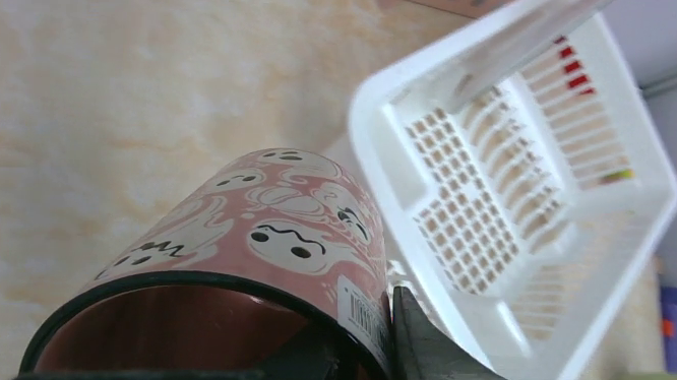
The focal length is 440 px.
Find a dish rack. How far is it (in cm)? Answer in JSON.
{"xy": [502, 148], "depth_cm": 58.9}
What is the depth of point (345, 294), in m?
0.101
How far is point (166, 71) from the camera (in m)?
0.381
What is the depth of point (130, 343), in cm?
13.2
